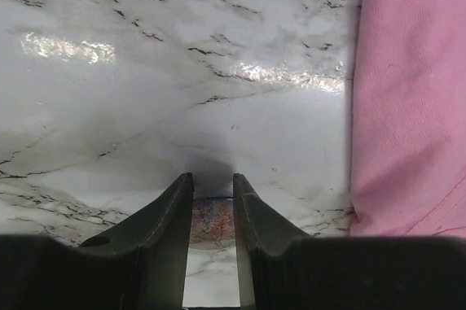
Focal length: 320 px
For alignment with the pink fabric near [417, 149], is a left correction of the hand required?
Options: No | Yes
No

